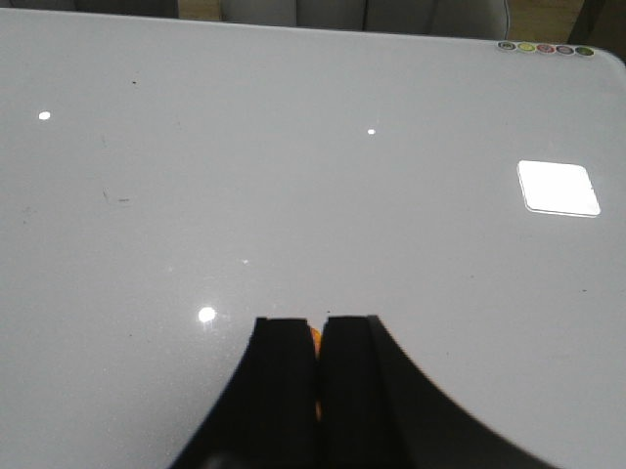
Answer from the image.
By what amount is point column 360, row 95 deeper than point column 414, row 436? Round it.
55 cm
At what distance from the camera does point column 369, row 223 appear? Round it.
48 cm
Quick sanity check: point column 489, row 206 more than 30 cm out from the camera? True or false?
True
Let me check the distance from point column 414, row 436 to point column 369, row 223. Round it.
41 cm
